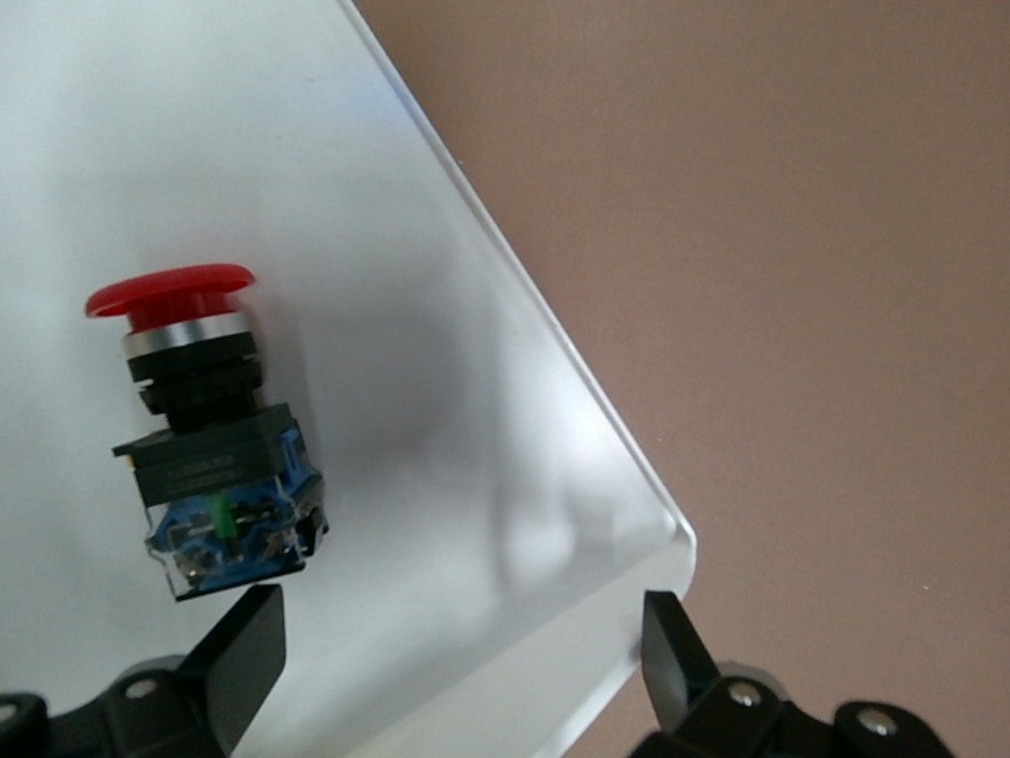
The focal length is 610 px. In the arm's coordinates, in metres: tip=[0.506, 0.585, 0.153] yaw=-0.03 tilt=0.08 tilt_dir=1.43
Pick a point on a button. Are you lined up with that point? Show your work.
Button: pixel (204, 433)
Spot straight below the gripper: (473, 565)
Error right in the picture ≈ -0.062 m
Error up in the picture ≈ 0.048 m
Picture right, in the arm's axes = (cos(yaw), sin(yaw)) = (cos(-0.03), sin(-0.03)) = (1.000, -0.030)
Picture up, in the arm's axes = (-sin(yaw), cos(yaw)) = (0.030, 1.000)
Move = error right * picture right + error up * picture up = -0.062 * (1.000, -0.030) + 0.048 * (0.030, 1.000) = (-0.061, 0.050) m
Target = tip + move = (0.506, 0.585) + (-0.061, 0.050) = (0.445, 0.635) m
Length of the move = sqrt((-0.061)^2 + 0.050^2) = 0.079 m
Lined up (within 0.02 m)? 0.079 >= 0.02, so no
